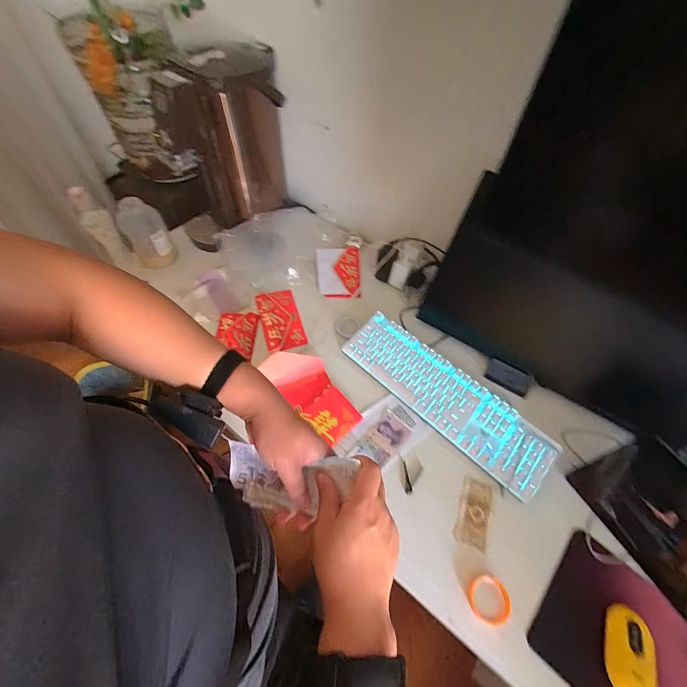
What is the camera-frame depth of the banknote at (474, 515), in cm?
54.0
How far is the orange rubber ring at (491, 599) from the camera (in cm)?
47.4
